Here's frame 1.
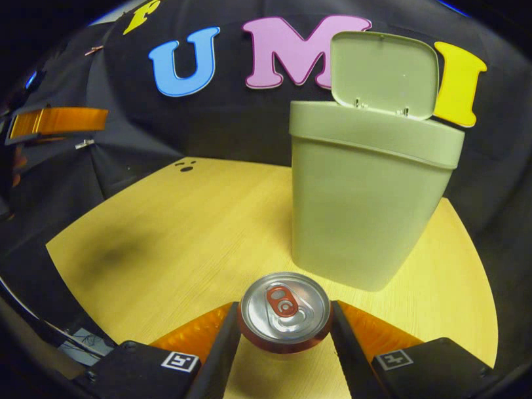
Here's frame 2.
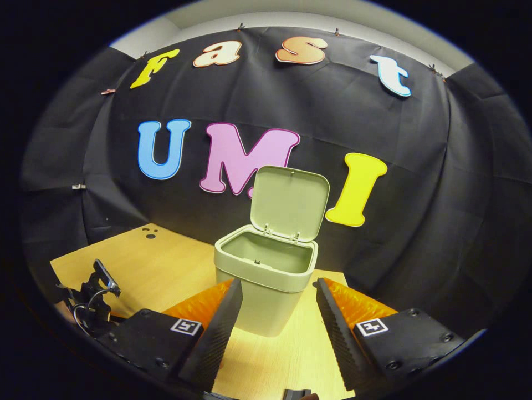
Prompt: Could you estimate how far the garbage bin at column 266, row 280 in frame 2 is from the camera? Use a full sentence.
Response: Measured from the camera, the garbage bin at column 266, row 280 in frame 2 is 0.281 m away.

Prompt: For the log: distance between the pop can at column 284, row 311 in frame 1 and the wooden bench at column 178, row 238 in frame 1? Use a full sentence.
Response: The straight-line distance between the pop can at column 284, row 311 in frame 1 and the wooden bench at column 178, row 238 in frame 1 is 0.374 m.

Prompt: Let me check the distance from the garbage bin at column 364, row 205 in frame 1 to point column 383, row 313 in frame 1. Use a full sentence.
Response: The straight-line distance between the garbage bin at column 364, row 205 in frame 1 and point column 383, row 313 in frame 1 is 0.194 m.

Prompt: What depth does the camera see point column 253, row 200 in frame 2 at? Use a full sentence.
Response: The depth at point column 253, row 200 in frame 2 is 0.484 m.

